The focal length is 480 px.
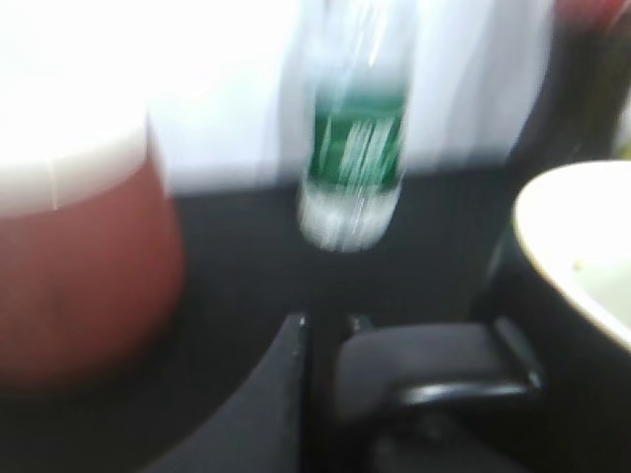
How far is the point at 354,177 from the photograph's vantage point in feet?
0.861

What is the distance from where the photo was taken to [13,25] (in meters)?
0.270

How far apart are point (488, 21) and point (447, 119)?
0.232 feet

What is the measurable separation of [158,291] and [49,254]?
5.2 centimetres

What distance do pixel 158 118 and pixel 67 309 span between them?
179 millimetres

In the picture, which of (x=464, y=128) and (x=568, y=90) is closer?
(x=568, y=90)

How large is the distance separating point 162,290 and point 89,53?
167 mm

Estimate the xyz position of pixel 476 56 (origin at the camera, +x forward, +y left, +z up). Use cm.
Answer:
(34.3, -11.3, 11.5)

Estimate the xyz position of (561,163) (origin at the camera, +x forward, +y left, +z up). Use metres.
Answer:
(0.307, -0.154, 0.036)

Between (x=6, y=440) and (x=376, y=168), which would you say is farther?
(x=376, y=168)

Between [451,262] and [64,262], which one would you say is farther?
[451,262]

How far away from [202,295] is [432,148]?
0.715ft

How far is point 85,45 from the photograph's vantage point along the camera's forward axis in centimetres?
28.4

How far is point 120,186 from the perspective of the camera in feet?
0.569

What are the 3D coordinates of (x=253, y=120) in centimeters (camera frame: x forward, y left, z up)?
(33.2, 4.2, 6.8)

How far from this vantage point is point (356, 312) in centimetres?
23.4

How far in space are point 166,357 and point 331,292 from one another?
3.34 inches

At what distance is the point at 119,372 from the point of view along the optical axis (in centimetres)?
20.2

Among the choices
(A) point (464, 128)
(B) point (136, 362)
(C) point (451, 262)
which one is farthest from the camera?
(A) point (464, 128)

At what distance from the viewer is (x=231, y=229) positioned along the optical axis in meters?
0.298

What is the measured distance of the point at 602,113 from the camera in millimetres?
284

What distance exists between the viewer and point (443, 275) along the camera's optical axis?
261 millimetres

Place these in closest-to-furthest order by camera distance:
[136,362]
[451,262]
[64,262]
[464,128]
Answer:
[64,262] < [136,362] < [451,262] < [464,128]
